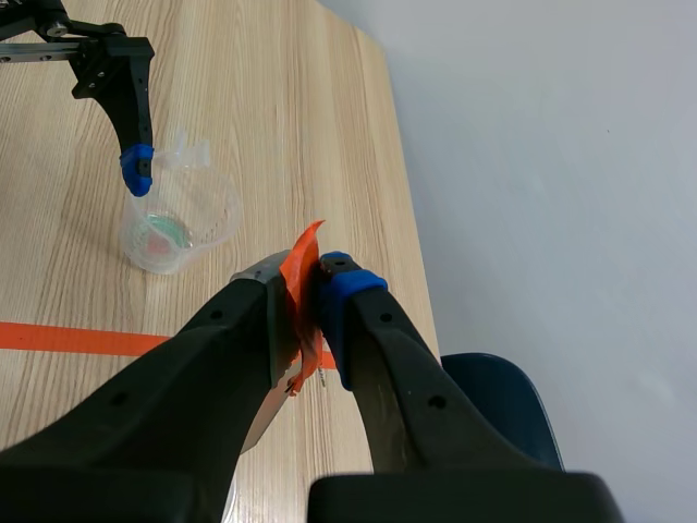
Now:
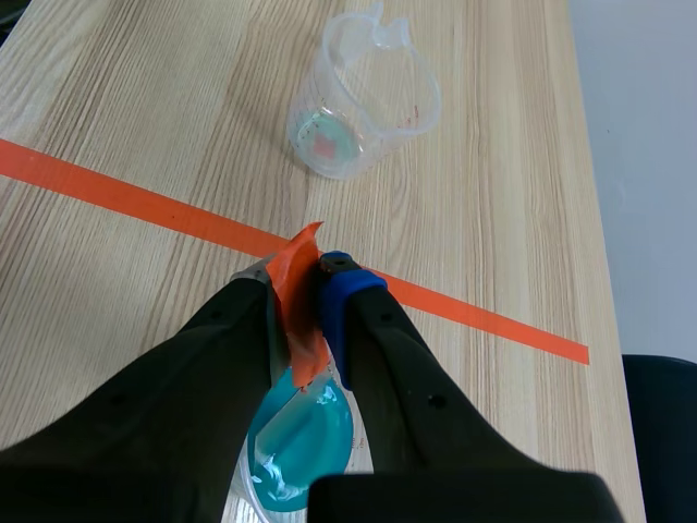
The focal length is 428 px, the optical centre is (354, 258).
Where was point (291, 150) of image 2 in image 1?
[126, 256]
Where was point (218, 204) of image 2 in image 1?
[62, 317]
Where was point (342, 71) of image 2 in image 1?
[170, 173]
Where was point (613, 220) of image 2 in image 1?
[456, 231]
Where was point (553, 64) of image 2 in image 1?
[373, 120]
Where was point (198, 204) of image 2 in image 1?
[44, 322]
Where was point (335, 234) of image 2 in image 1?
[174, 319]
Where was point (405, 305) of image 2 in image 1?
hidden
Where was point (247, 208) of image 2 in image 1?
[91, 315]
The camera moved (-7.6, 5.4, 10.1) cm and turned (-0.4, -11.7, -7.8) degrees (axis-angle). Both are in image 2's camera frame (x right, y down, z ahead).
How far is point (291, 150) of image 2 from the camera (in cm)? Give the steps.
Same point in image 1: (126, 256)
Lens distortion: small
With the camera's turn undone = (126, 256) rotated by (0.4, 11.7, 7.8) degrees = (231, 230)
Disparity in y = 230 − 150 = 80 px
Pixels from centre = 230 − 258 = -28 px
Depth = (focal length × move down − pixels from centre × move ahead) ÷ disparity = (428 × 5.4 − (-28) × 10.1) ÷ 80 = (2311.2 − (-282.8)) ÷ 80 = 2594 ÷ 80 = 32.4 cm
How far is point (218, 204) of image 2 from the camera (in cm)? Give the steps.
Same point in image 1: (62, 317)
Lens distortion: small
With the camera's turn undone = (62, 317) rotated by (0.4, 11.7, 7.8) degrees = (171, 278)
Disparity in y = 278 − 204 = 74 px
Pixels from centre = 278 − 258 = 20 px
Depth = (focal length × move down − pixels from centre × move ahead) ÷ disparity = (428 × 5.4 − 20 × 10.1) ÷ 74 = (2311.2 − 202) ÷ 74 = 2109.2 ÷ 74 = 28.5 cm
